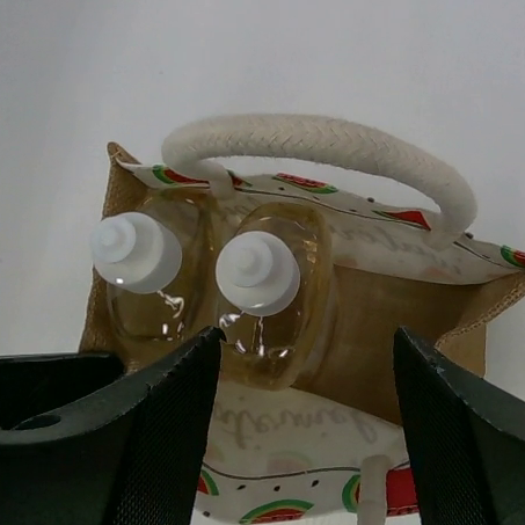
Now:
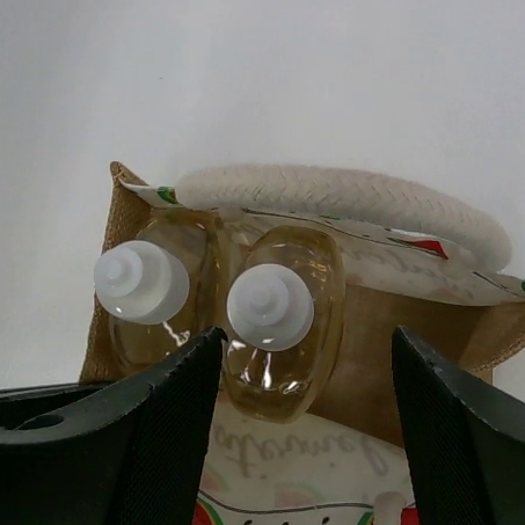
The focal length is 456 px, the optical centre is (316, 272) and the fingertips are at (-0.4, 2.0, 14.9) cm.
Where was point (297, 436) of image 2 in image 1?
[291, 410]
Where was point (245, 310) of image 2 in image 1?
[232, 272]
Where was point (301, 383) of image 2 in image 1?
[289, 348]
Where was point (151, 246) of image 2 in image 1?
[144, 217]
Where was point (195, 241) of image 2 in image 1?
[189, 220]
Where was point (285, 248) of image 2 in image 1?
[272, 221]
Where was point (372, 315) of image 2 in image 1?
[367, 297]
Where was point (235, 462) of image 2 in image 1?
[231, 435]
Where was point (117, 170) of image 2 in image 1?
[114, 150]
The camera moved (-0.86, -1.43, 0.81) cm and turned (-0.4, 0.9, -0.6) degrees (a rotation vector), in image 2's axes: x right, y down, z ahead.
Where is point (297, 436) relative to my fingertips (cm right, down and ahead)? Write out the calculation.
In image 1: (291, 410)
Lens distortion: small
Without the rotation = (291, 410) rotated by (0.4, -0.9, 0.6) degrees = (282, 406)
Disparity in y = 406 - 436 = -30 px
Pixels from centre = 406 - 272 = 134 px
Depth = (focal length × move down - pixels from centre × move ahead) / disparity = (456 × (-1.43) - 134 × 0.81) / (-30) = (-652.08 - 108.54) / (-30) = -760.62 / (-30) = 25.4 cm
Right of the camera = (x - centre x) × depth / focal length = (297 - 316) × 25.4 / 456 = -1.1 cm
Down from the camera = (y - centre y) × depth / focal length = (436 - 272) × 25.4 / 456 = 9.1 cm
Offset = (right, down, depth) - fingertips = (-1.1, 9.1, 25.4) - (-0.4, 2.0, 14.9) = (-0.7, 7.1, 10.5) cm
Is that point where the fingertips would close? no
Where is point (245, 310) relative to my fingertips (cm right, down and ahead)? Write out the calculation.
In image 1: (232, 272)
Lens distortion: small
Without the rotation = (232, 272) rotated by (0.4, -0.9, 0.6) degrees = (225, 268)
Disparity in y = 268 - 310 = -42 px
Pixels from centre = 268 - 272 = -4 px
Depth = (focal length × move down - pixels from centre × move ahead) / disparity = (456 × (-1.43) - (-4) × 0.81) / (-42) = (-652.08 - (-3.24)) / (-42) = -648.84 / (-42) = 15.4 cm
Right of the camera = (x - centre x) × depth / focal length = (245 - 316) × 15.4 / 456 = -2.4 cm
Down from the camera = (y - centre y) × depth / focal length = (310 - 272) × 15.4 / 456 = 1.3 cm
Offset = (right, down, depth) - fingertips = (-2.4, 1.3, 15.4) - (-0.4, 2.0, 14.9) = (-2.0, -0.7, 0.5) cm
Is that point where the fingertips would close? maybe
